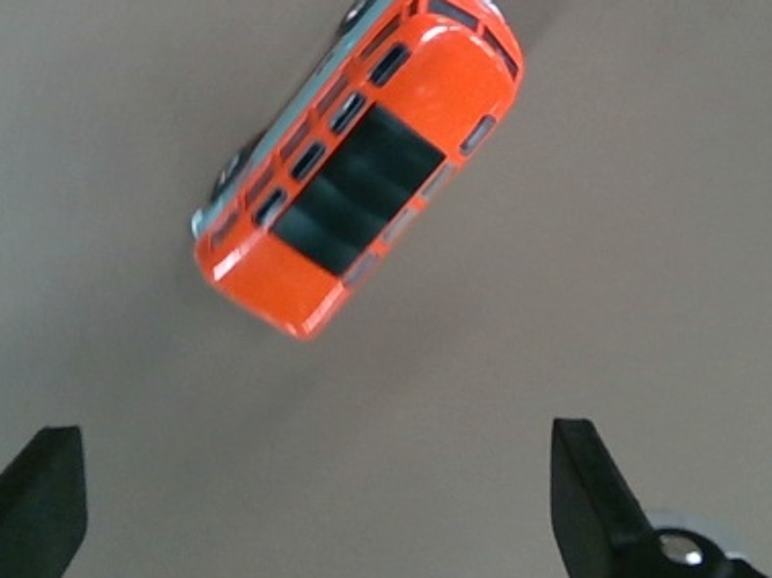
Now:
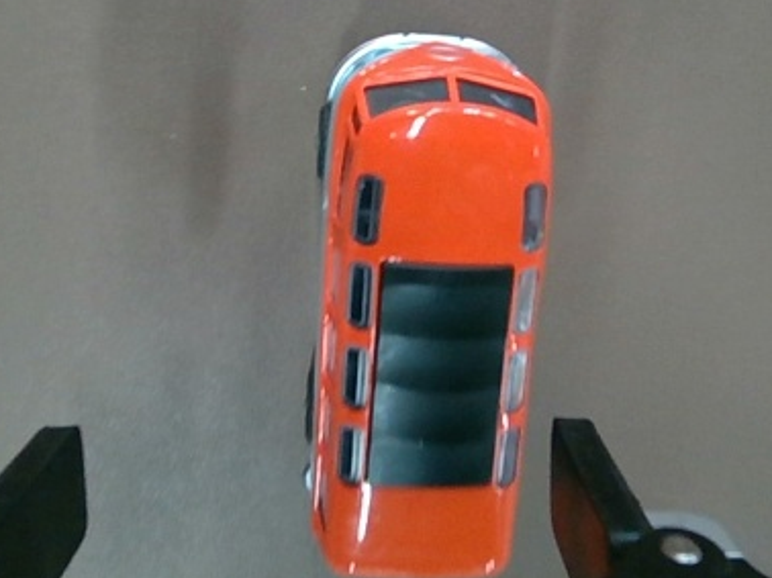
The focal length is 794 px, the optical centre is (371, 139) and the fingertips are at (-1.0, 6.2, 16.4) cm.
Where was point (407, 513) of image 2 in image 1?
[276, 263]
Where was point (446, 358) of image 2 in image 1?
[370, 184]
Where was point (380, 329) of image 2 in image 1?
[345, 141]
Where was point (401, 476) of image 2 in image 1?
[290, 238]
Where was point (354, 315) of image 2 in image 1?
[335, 123]
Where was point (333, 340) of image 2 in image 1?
[304, 129]
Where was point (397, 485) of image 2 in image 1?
[283, 241]
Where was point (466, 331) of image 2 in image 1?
[394, 176]
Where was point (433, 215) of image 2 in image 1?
[424, 94]
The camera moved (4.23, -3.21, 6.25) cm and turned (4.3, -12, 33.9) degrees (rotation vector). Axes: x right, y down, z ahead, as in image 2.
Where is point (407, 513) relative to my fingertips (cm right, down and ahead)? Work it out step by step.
In image 1: (276, 263)
Lens distortion: small
With the camera's turn undone = (276, 263) rotated by (-4.3, 12, -33.9) degrees = (538, 307)
Shift in y = 307 − 513 = -206 px
Pixels from centre = 307 − 139 = 168 px
Depth = (focal length × move down − pixels from centre × move ahead) ÷ shift = (794 × (-3.21) − 168 × 6.25) ÷ (-206) = (-2548.74 − 1050) ÷ (-206) = -3598.74 ÷ (-206) = 17.5 cm
Right of the camera = (x − centre x) × depth ÷ focal length = (407 − 371) × 17.5 ÷ 794 = 0.8 cm
Down from the camera = (y − centre y) × depth ÷ focal length = (513 − 139) × 17.5 ÷ 794 = 8.2 cm
From the fingertips = (right, down, depth) − fingertips = (0.8, 8.2, 17.5) − (-1.0, 6.2, 16.4) = (1.8, 2.0, 1.1) cm
Is that point where the fingertips would close? no
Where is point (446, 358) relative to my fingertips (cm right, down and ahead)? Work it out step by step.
In image 1: (370, 184)
Lens distortion: small
With the camera's turn undone = (370, 184) rotated by (-4.3, 12, -33.9) degrees = (574, 186)
Shift in y = 186 − 358 = -172 px
Pixels from centre = 186 − 139 = 47 px
Depth = (focal length × move down − pixels from centre × move ahead) ÷ shift = (794 × (-3.21) − 47 × 6.25) ÷ (-172) = (-2548.74 − 293.75) ÷ (-172) = -2842.49 ÷ (-172) = 16.5 cm
Right of the camera = (x − centre x) × depth ÷ focal length = (446 − 371) × 16.5 ÷ 794 = 1.6 cm
Down from the camera = (y − centre y) × depth ÷ focal length = (358 − 139) × 16.5 ÷ 794 = 4.6 cm
From the fingertips = (right, down, depth) − fingertips = (1.6, 4.6, 16.5) − (-1.0, 6.2, 16.4) = (2.6, -1.6, 0.1) cm
Is that point where the fingertips would close? maybe
